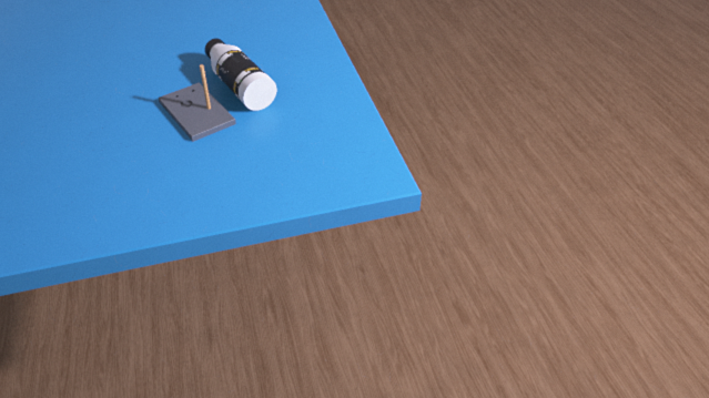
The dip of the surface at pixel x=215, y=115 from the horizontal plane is 0°.
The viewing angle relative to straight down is 45°.
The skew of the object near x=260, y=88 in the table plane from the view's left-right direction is 55°.
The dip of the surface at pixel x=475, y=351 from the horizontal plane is 0°.
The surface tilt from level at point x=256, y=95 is 90°.
